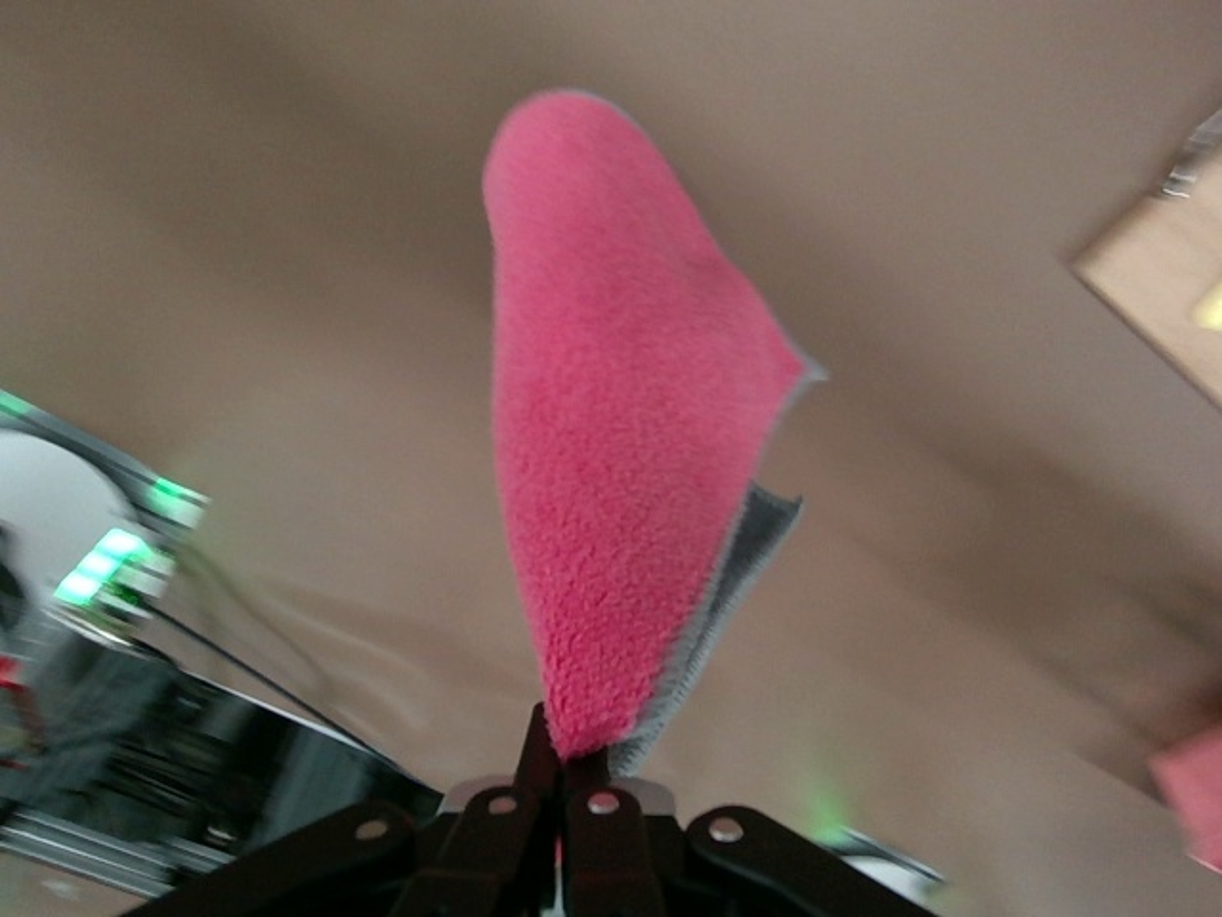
- Hey, how wide's the magenta cloth at 646,373? Round it.
- Roughly 6 cm
